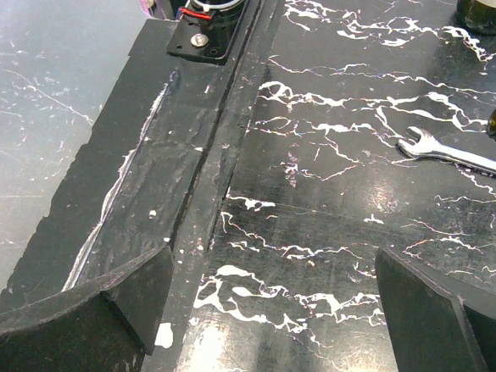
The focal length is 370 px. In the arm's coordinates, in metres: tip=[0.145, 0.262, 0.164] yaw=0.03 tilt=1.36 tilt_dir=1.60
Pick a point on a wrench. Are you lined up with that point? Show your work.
Wrench: pixel (428, 147)
Where the gripper would land if it went straight down: (273, 323)
Error right in the picture ≈ 0.148 m
Error up in the picture ≈ 0.156 m
Picture right, in the arm's axes = (cos(yaw), sin(yaw)) = (cos(0.03), sin(0.03)) = (1.000, 0.030)
Picture up, in the arm's axes = (-sin(yaw), cos(yaw)) = (-0.030, 1.000)
Move = error right * picture right + error up * picture up = 0.148 * (1.000, 0.030) + 0.156 * (-0.030, 1.000) = (0.143, 0.160) m
Target = tip + move = (0.145, 0.262) + (0.143, 0.160) = (0.288, 0.422) m
Distance to move = sqrt(0.143^2 + 0.160^2) = 0.215 m
Lined up (within 0.02 m)? 0.215 >= 0.02, so no
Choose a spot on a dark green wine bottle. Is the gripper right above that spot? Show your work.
Dark green wine bottle: pixel (487, 17)
Where the gripper would land if it went straight down: (273, 323)
Error right in the picture ≈ 0.239 m
Error up in the picture ≈ 0.314 m
Picture right, in the arm's axes = (cos(yaw), sin(yaw)) = (cos(0.03), sin(0.03)) = (1.000, 0.030)
Picture up, in the arm's axes = (-sin(yaw), cos(yaw)) = (-0.030, 1.000)
Move = error right * picture right + error up * picture up = 0.239 * (1.000, 0.030) + 0.314 * (-0.030, 1.000) = (0.230, 0.321) m
Target = tip + move = (0.145, 0.262) + (0.230, 0.321) = (0.375, 0.583) m
Distance to move = sqrt(0.230^2 + 0.321^2) = 0.395 m
Lined up (within 0.02 m)? 0.395 >= 0.02, so no
